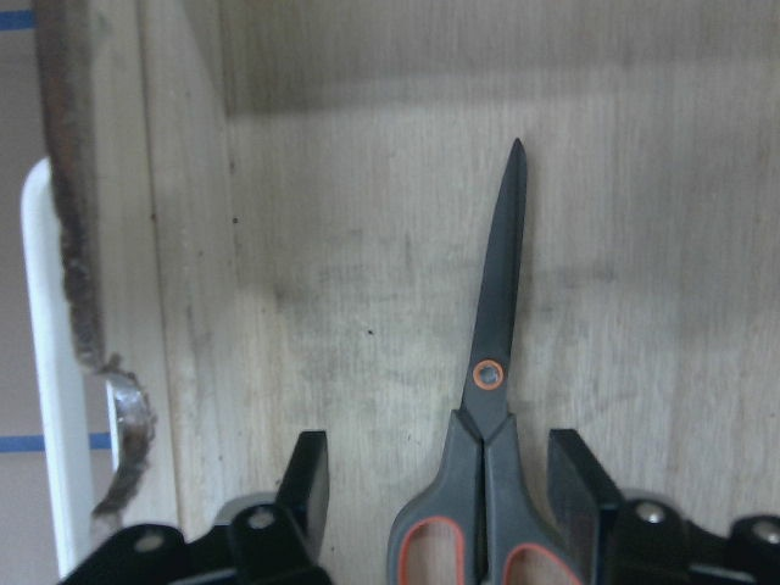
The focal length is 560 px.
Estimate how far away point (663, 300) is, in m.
0.192
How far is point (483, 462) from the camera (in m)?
0.196
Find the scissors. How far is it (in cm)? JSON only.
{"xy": [478, 492], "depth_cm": 19.4}
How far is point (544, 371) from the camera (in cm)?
19.9
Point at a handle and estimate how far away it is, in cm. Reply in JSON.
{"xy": [451, 500], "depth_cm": 19.5}
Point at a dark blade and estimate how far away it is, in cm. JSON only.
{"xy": [494, 329], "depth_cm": 19.3}
